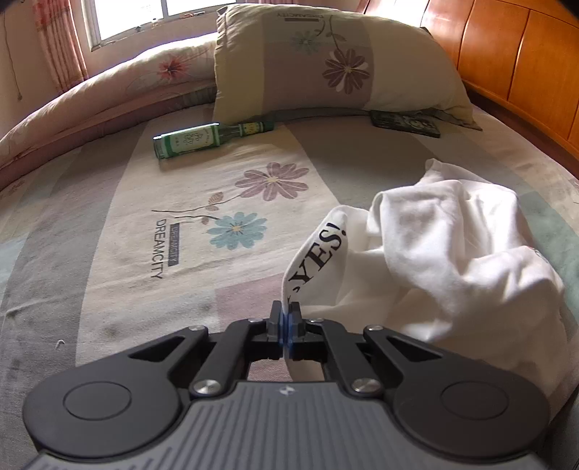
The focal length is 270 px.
camera-to-spot at pixel (x=166, y=136) distance (centimetres): 45.1
the spot at pixel (x=384, y=142) vs the spot at pixel (x=84, y=101) farther: spot at pixel (x=84, y=101)
relative depth the spot at pixel (x=292, y=75) wrt the spot at pixel (x=218, y=186) (centimetres): 7.6
farther item, the spot at pixel (x=249, y=33) vs the spot at pixel (x=127, y=254): spot at pixel (x=249, y=33)
